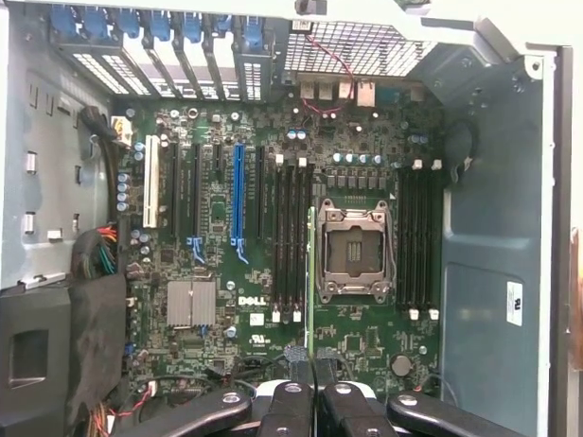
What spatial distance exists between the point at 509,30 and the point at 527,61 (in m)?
0.022

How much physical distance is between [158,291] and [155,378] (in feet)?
0.274

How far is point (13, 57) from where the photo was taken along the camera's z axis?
0.708 ft

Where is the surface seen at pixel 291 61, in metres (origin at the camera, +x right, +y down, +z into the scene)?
(0.000, -0.134, 0.315)

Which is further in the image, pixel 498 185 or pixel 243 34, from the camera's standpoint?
pixel 498 185

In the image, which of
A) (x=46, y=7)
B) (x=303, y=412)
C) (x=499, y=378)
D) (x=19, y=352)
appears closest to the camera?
(x=303, y=412)

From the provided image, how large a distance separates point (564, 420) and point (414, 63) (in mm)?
277

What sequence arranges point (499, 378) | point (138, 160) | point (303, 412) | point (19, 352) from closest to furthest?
point (303, 412) → point (19, 352) → point (499, 378) → point (138, 160)

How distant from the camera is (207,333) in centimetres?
35.9

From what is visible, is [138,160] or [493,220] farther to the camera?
[138,160]

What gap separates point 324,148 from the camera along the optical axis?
37.2 cm

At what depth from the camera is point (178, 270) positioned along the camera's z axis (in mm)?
359

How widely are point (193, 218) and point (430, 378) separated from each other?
28.4 cm

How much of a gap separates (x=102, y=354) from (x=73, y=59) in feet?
0.730

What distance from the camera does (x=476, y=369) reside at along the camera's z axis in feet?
1.036

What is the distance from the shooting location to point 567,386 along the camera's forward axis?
23.2 cm

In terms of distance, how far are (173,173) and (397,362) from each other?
28.9 centimetres

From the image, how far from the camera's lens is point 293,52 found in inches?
11.76

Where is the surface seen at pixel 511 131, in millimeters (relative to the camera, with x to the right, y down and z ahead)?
(165, -66, 277)

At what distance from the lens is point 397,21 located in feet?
0.748

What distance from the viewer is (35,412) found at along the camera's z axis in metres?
0.221

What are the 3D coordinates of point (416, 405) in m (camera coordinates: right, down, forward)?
(0.034, 0.050, 0.099)

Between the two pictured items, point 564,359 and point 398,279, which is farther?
point 398,279
